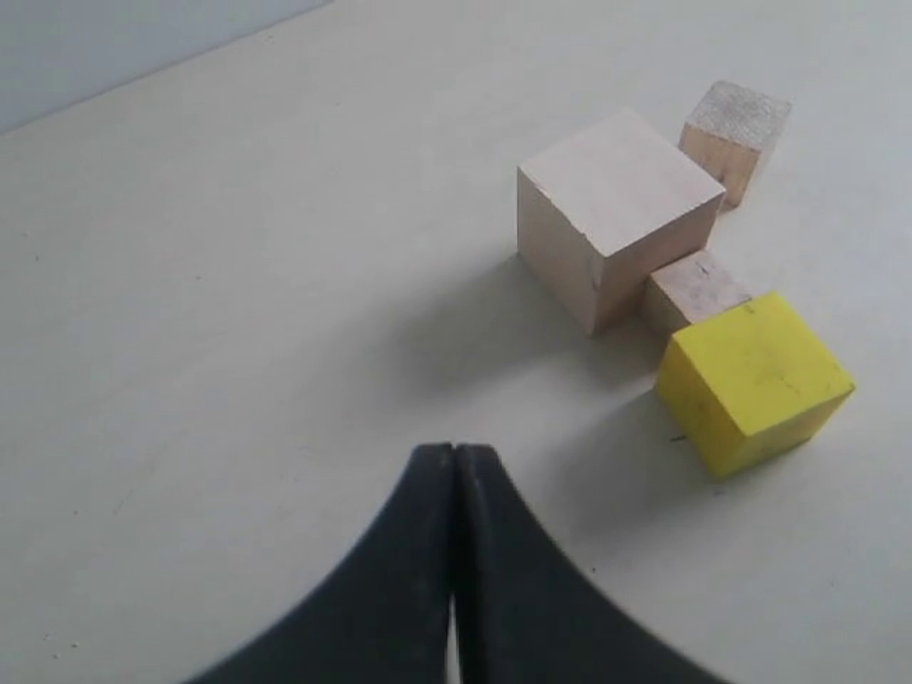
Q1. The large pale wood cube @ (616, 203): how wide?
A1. Just about 10.7 centimeters.

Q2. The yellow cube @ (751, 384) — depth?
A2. Roughly 33.0 centimeters.

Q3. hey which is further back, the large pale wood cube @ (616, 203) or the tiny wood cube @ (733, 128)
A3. The tiny wood cube lies farther out.

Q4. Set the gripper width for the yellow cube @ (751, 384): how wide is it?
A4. Roughly 8.0 centimeters.

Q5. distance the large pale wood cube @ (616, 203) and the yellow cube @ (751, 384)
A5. I'd say 11.2 centimeters.

